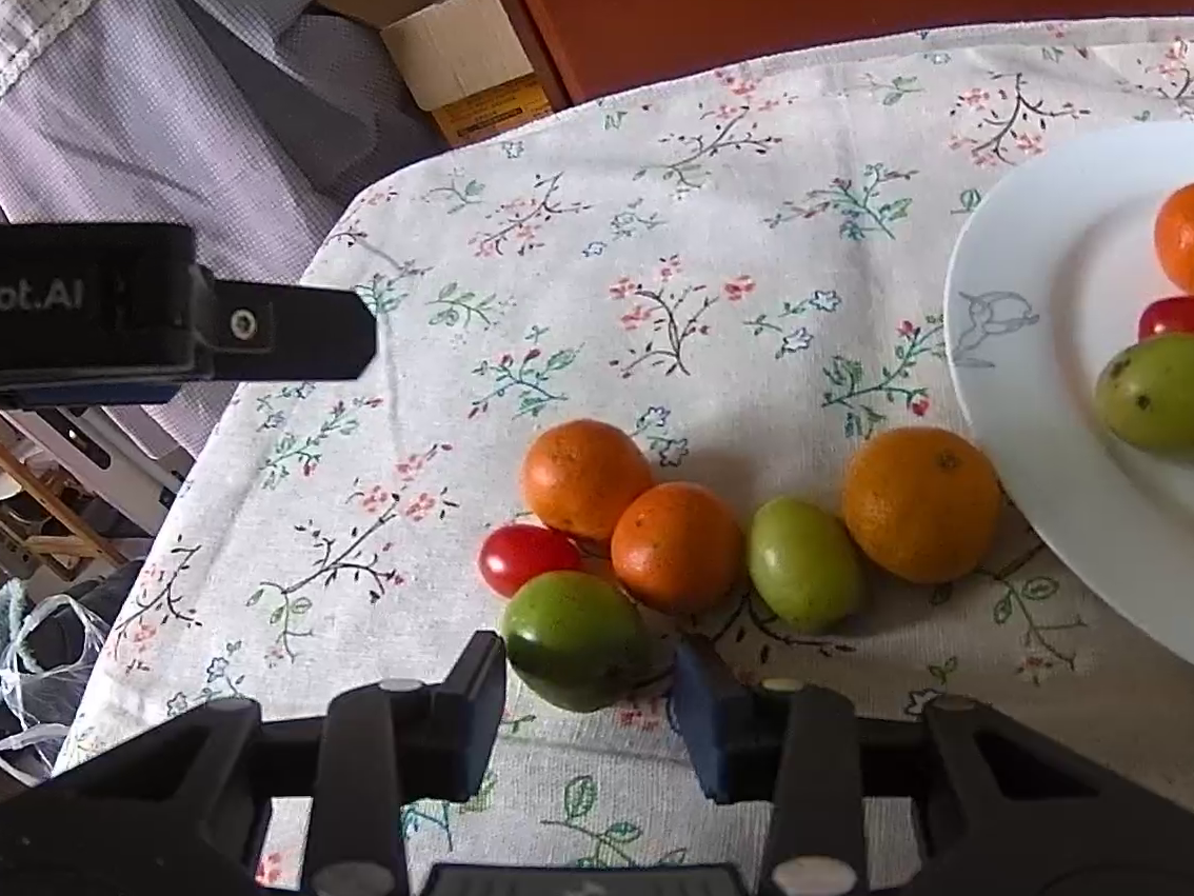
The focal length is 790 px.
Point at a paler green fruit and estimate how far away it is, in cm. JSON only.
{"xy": [804, 565], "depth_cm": 15.5}
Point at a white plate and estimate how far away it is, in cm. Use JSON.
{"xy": [1047, 434], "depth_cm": 15.5}
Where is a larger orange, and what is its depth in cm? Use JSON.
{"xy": [922, 505], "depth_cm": 14.4}
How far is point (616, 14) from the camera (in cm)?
31.1
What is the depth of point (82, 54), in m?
0.396
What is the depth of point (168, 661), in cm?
23.4
